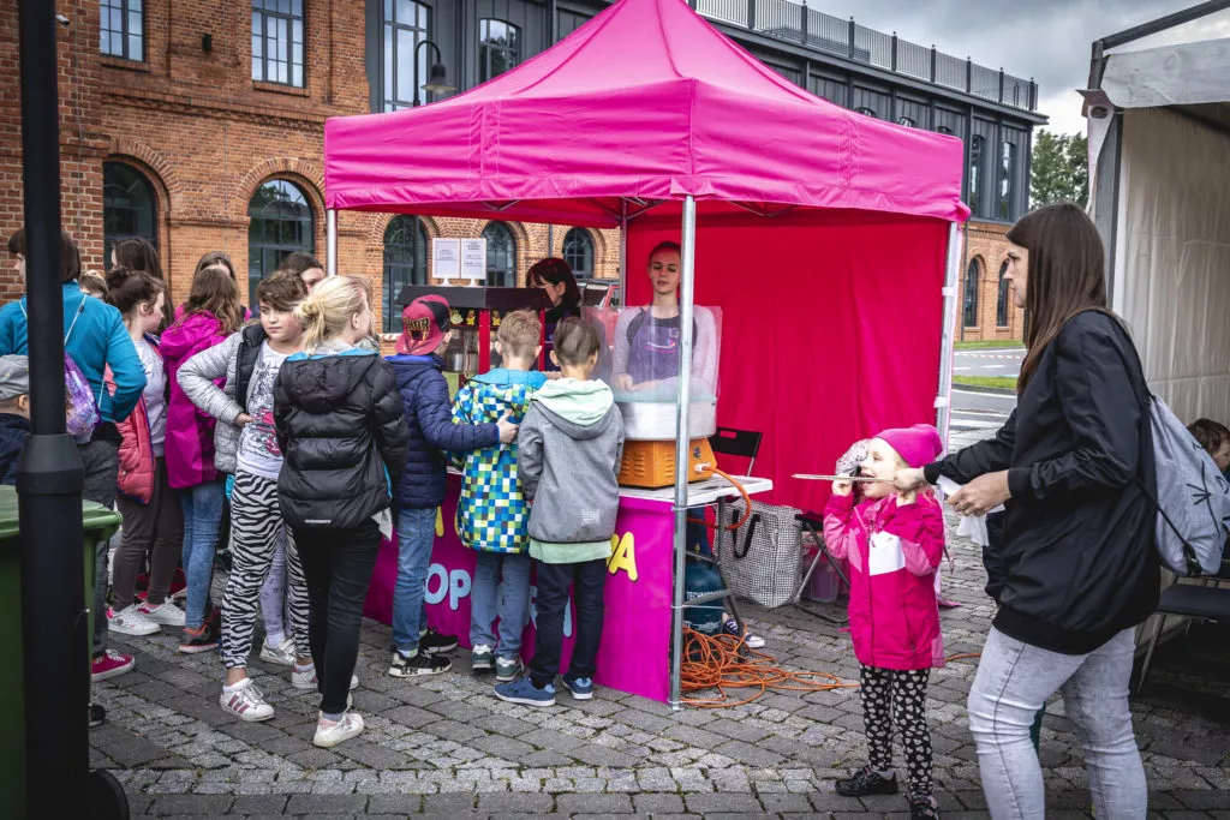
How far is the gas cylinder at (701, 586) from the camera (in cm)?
543.4
